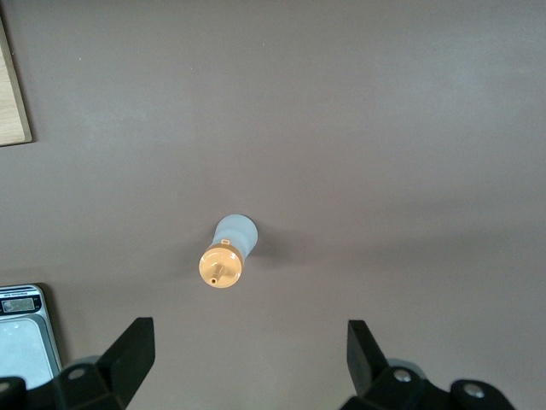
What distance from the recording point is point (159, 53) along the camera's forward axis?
51.0cm

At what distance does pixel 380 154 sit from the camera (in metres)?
0.529

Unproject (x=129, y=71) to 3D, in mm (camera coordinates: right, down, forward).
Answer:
(-230, -212, 516)

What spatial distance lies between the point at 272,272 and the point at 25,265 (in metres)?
0.440

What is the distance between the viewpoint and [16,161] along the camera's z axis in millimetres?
548

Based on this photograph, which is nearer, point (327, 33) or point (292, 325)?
point (327, 33)

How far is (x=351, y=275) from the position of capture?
568 mm

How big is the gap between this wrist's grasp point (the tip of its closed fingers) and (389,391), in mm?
81

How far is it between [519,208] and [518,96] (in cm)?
17.9

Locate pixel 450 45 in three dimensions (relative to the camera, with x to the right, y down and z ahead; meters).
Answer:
(0.267, -0.244, 0.497)

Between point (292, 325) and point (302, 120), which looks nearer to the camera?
point (302, 120)

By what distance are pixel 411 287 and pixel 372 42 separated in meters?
0.406

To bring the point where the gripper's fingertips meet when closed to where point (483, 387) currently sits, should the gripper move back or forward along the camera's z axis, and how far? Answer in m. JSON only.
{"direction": "back", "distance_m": 0.069}

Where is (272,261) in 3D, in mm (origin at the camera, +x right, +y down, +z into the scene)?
(-4, 95, 567)

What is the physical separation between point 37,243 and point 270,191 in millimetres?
419

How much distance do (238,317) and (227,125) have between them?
333 mm

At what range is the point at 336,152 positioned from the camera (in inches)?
20.89

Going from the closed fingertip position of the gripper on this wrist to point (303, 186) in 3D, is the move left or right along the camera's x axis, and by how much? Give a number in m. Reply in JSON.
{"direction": "right", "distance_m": 0.057}

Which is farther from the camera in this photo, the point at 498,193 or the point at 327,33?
the point at 498,193

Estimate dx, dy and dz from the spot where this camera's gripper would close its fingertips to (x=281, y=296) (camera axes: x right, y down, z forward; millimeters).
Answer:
(21, 99, 415)

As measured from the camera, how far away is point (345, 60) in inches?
19.86

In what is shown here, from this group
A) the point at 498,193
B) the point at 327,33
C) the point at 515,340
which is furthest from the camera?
the point at 515,340

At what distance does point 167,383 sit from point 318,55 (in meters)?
0.637

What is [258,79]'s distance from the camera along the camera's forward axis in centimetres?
51.4

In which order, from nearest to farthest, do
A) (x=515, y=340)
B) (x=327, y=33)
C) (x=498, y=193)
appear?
1. (x=327, y=33)
2. (x=498, y=193)
3. (x=515, y=340)

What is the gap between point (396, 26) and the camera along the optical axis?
1.621 ft

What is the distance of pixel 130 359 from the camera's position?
0.126 meters
